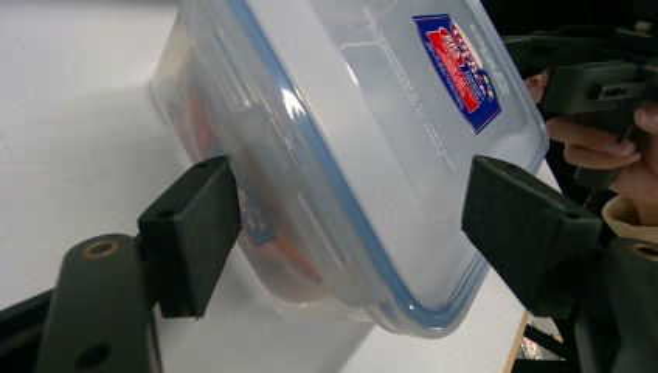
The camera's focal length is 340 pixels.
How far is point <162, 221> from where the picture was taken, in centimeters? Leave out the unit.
6.6
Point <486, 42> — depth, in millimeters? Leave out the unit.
171
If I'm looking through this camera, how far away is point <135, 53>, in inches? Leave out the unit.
5.1
